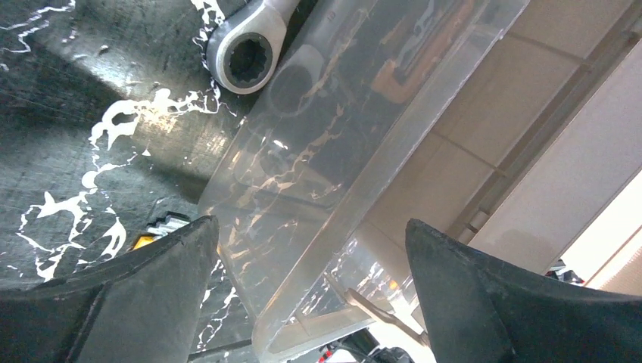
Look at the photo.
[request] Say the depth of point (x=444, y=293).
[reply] 104 millimetres
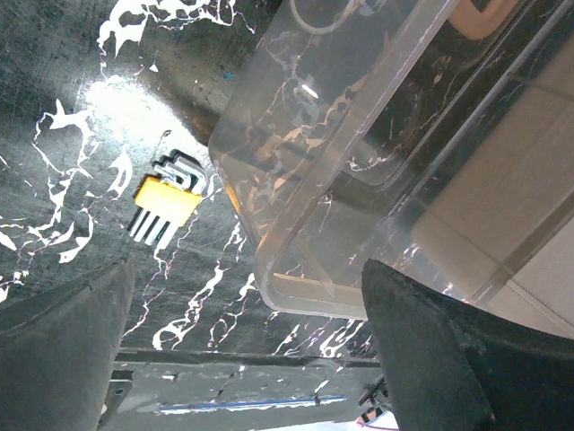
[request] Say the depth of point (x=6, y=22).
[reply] 141 millimetres
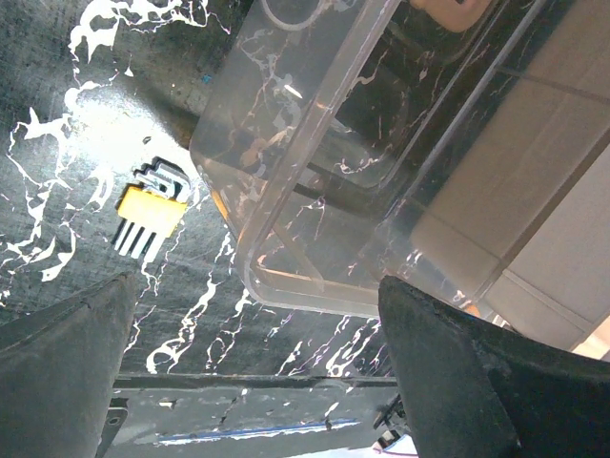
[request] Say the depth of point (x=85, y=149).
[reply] 191 millimetres
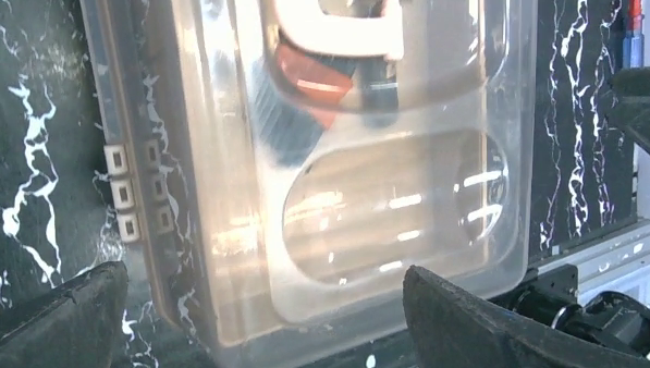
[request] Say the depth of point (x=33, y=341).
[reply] 84 millimetres
